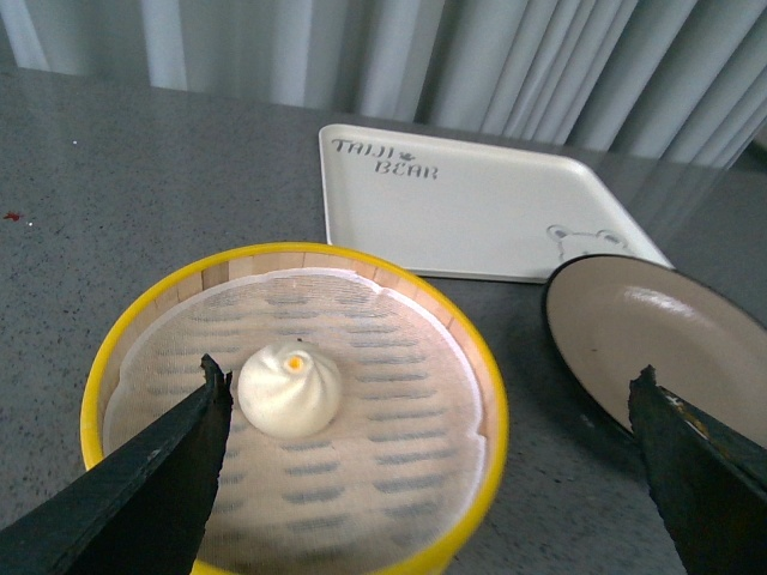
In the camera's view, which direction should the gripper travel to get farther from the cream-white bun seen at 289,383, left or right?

Right

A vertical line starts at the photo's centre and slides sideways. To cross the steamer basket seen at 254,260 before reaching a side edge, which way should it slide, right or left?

Left

